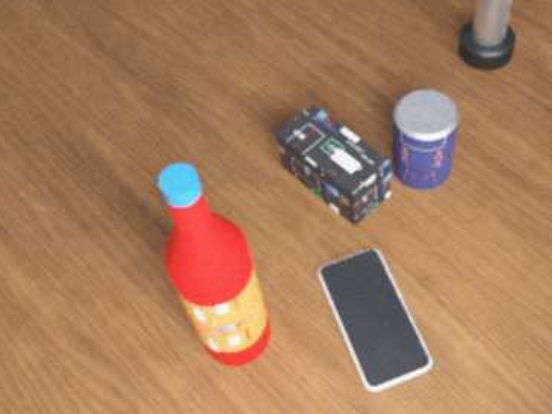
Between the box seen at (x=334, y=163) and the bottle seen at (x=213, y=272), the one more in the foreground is the bottle.
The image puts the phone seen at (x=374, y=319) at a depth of 32.4 inches.
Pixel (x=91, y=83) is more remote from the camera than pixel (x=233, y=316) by 13.7 inches.
